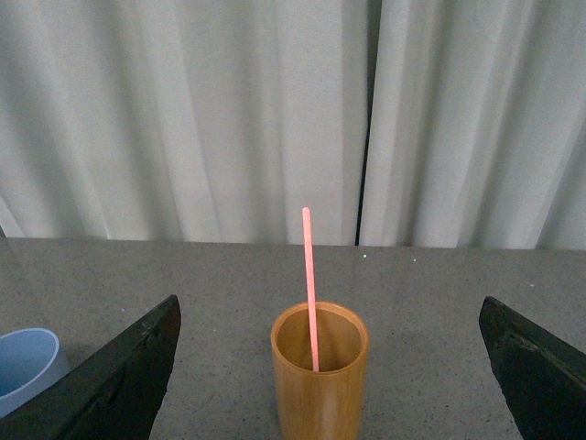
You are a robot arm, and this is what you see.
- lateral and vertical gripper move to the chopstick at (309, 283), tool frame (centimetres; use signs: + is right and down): [1, 13]
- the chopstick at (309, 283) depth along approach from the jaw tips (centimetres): 17
